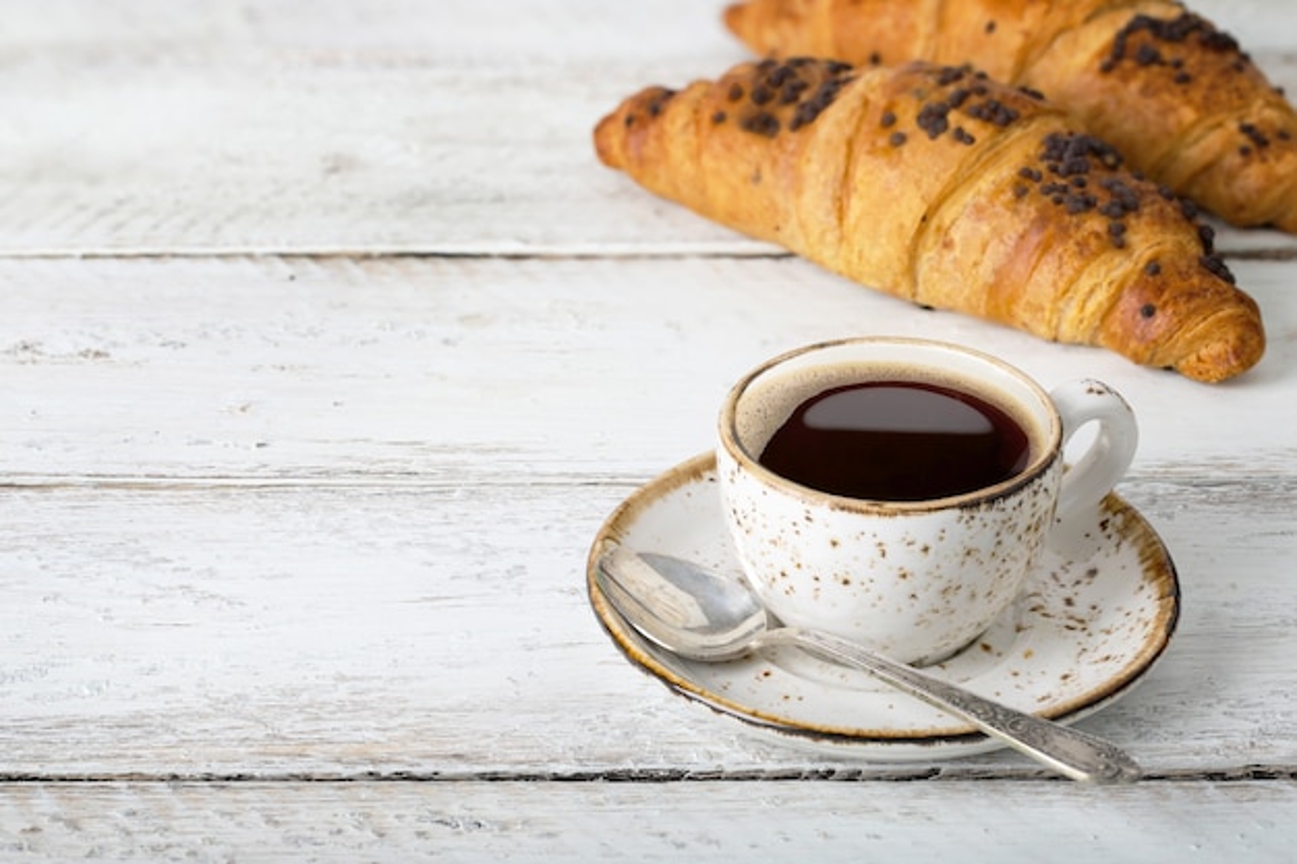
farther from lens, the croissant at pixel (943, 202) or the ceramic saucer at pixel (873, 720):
croissant
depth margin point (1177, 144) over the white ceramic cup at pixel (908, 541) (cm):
24
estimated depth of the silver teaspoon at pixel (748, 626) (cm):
50
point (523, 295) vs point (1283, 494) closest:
point (1283, 494)
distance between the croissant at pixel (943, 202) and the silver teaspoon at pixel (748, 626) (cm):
20
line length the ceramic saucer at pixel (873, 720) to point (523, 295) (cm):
26
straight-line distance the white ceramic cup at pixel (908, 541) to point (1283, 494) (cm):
15
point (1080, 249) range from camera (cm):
65
